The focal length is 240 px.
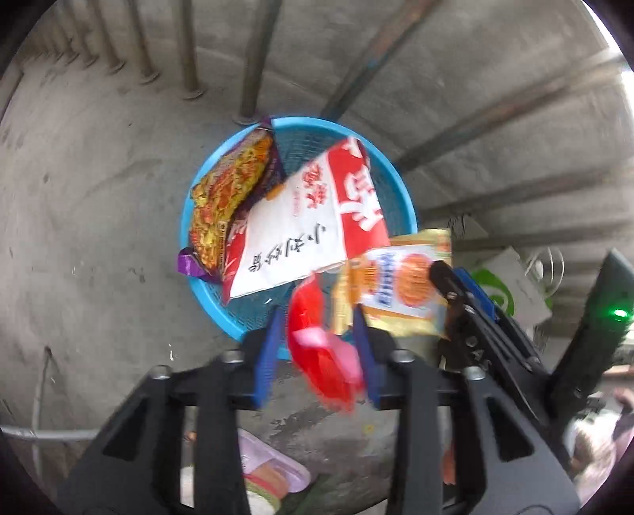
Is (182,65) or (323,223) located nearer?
(323,223)

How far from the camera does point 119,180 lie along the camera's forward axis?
336 mm

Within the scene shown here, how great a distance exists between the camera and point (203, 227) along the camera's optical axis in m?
0.198

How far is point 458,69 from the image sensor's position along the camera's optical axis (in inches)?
9.95

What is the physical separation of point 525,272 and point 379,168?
424 millimetres

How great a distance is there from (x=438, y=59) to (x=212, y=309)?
0.460m

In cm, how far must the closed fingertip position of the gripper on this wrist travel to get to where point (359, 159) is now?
11.0

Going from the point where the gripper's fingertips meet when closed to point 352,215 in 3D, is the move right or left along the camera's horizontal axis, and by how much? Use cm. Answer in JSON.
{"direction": "right", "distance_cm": 2.3}

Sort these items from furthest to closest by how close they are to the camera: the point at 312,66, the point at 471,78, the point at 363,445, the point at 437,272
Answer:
the point at 363,445 > the point at 312,66 > the point at 471,78 > the point at 437,272

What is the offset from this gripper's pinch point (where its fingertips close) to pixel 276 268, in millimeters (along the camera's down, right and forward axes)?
(-22, -33, 58)

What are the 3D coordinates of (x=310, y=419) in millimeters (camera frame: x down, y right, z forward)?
(349, -17, 424)

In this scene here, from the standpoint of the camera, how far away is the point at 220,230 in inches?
9.11

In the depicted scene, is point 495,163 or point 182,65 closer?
point 182,65

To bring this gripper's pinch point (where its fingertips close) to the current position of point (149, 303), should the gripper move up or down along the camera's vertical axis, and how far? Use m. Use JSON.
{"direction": "down", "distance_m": 0.054}

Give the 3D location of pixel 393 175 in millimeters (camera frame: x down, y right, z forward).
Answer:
(-86, 83, 251)

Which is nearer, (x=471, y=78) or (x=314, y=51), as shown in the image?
(x=471, y=78)

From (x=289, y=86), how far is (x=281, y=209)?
0.402 m

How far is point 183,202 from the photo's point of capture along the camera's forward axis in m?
0.381

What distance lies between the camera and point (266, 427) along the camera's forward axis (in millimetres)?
393

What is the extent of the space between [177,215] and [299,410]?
44.2cm

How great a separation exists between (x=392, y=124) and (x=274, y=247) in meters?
0.418

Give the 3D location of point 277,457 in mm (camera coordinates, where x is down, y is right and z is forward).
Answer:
(416, -82, 361)

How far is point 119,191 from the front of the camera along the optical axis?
13.22 inches

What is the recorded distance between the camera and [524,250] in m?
0.400

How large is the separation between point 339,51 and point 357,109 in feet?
0.480

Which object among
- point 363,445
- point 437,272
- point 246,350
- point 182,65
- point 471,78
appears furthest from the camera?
point 363,445

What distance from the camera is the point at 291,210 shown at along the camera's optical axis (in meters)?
0.201
